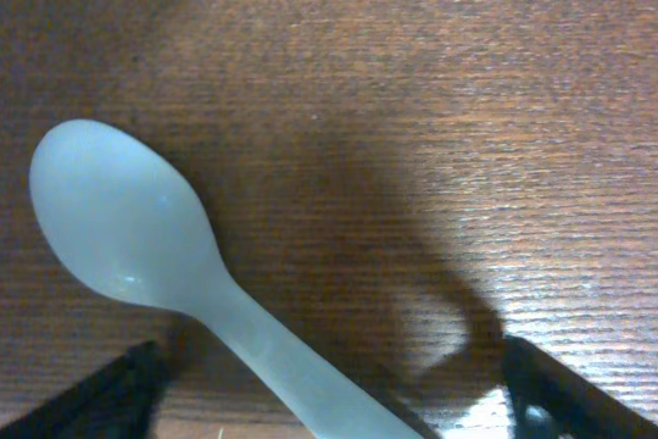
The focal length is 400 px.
Seen from the wrist camera, the spoon is offset from the fingertips by 5cm to the left.
Counting only the direction the gripper points, the spoon is ahead of the jaw tips by 1cm.
